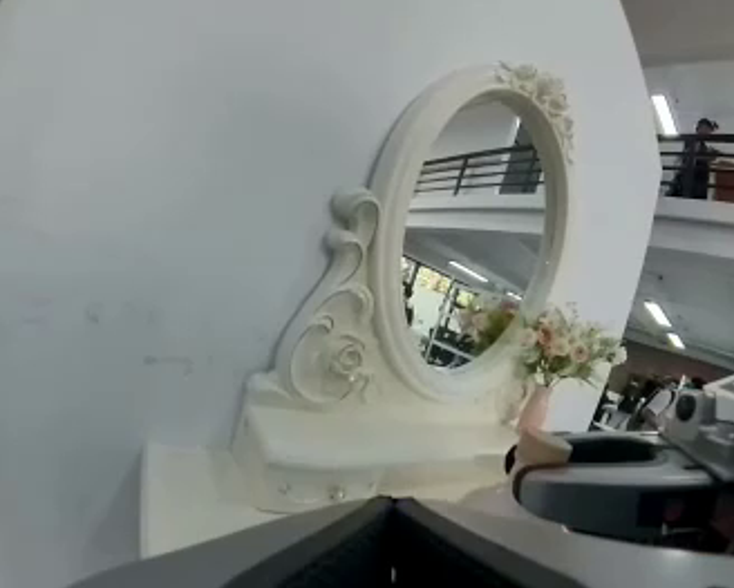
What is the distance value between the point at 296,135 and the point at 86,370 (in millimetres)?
414

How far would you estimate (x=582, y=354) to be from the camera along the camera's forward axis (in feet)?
1.963

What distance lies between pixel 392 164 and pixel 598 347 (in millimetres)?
552

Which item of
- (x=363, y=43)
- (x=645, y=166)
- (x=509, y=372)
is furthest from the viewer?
(x=645, y=166)

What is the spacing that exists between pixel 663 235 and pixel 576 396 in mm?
2361

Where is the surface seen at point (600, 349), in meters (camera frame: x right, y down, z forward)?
(0.496, 0.109, 0.622)

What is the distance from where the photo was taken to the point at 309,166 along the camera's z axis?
0.467 m

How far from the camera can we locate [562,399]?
0.999m

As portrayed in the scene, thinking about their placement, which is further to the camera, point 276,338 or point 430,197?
point 430,197

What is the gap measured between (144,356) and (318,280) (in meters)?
0.263

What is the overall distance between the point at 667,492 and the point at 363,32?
0.626m

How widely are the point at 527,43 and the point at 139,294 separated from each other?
879mm

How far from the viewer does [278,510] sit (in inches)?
13.79

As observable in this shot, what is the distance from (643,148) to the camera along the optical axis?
1.064 metres

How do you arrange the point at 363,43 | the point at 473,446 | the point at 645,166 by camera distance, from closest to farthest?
the point at 363,43
the point at 473,446
the point at 645,166

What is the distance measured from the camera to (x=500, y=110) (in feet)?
2.031

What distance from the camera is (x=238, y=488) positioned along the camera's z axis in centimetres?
37.7

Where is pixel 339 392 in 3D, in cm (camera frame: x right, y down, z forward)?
(-4.3, 14.9, 49.6)

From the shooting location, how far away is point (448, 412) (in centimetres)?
63.9

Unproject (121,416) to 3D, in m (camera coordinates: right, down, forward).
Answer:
(-0.331, 0.156, 0.378)

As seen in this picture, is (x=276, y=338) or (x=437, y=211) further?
(x=437, y=211)

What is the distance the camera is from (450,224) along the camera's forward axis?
2.054ft

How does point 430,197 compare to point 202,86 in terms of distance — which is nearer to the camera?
point 202,86
